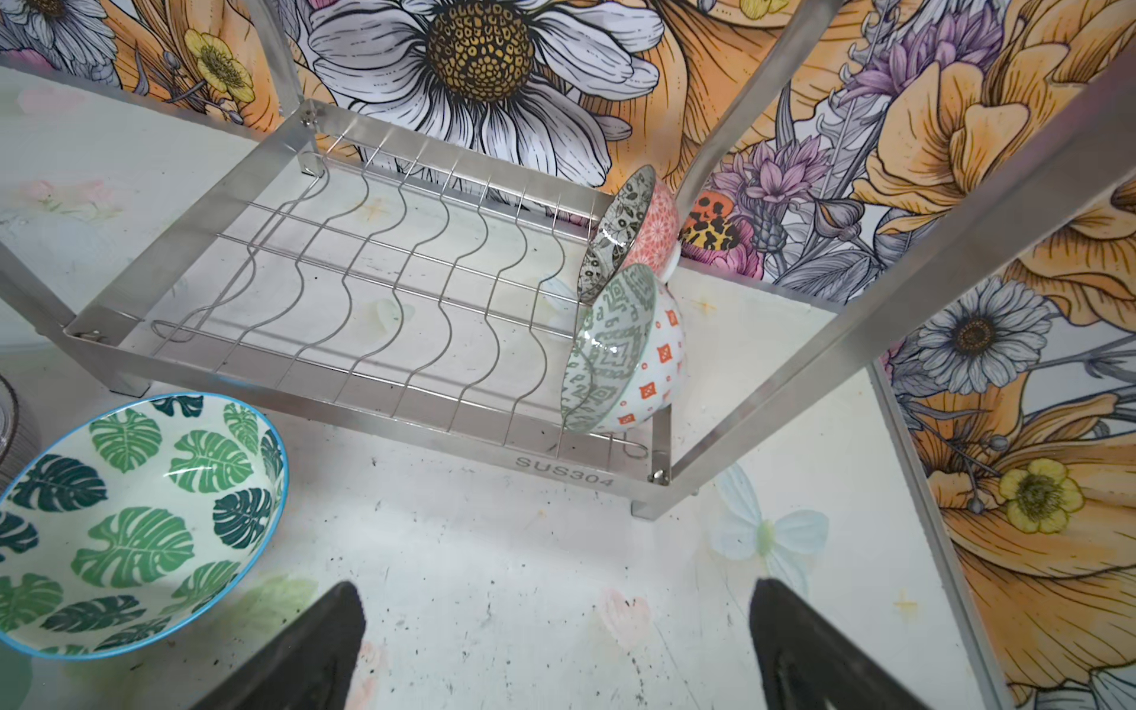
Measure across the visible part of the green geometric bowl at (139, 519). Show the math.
True size: about 12.1 cm
Edge pixels: (144, 400), (144, 645)
Size in the image = 645 - 400 = 245 px
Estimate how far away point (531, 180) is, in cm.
40.6
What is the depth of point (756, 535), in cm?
32.6
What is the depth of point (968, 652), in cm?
31.8
